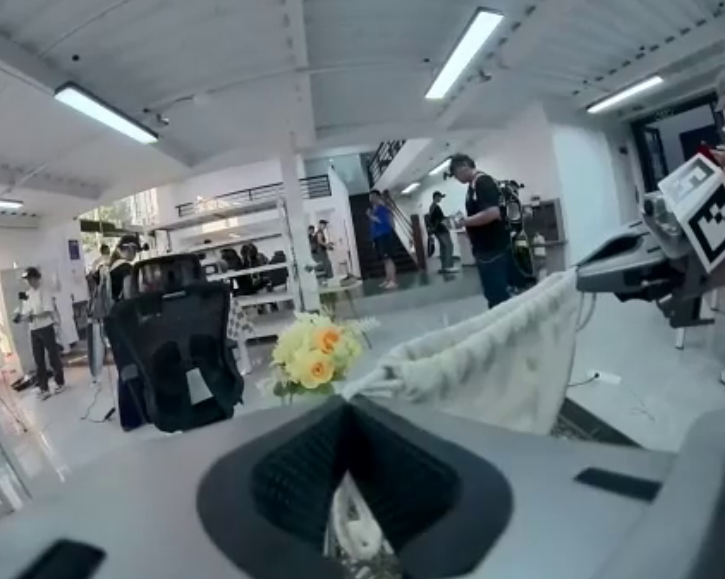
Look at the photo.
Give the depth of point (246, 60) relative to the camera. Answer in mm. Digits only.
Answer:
1638
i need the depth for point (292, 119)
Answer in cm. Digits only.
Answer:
284.2
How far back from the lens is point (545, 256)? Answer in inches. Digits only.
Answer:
136.0
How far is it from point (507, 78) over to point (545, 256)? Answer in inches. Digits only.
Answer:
99.7
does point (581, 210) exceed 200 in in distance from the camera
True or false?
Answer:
False
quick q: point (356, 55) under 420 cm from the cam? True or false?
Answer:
True
